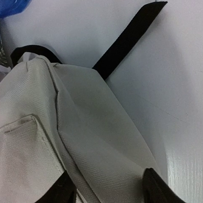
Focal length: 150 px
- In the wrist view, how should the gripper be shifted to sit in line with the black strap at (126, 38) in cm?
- 1.7 centimeters to the right, 8.3 centimeters up
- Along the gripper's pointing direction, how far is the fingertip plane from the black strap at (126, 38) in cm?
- 12.0 centimeters
